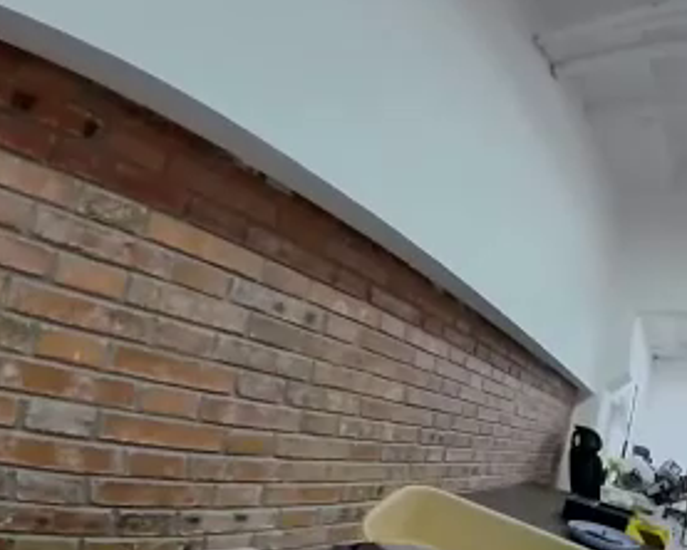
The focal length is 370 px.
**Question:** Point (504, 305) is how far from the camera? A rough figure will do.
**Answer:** Approx. 124 centimeters.

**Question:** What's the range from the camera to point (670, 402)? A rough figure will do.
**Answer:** Approx. 296 centimeters.

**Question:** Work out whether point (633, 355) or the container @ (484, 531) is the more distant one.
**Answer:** Point (633, 355).

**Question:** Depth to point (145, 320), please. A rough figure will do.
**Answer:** Approx. 61 centimeters.

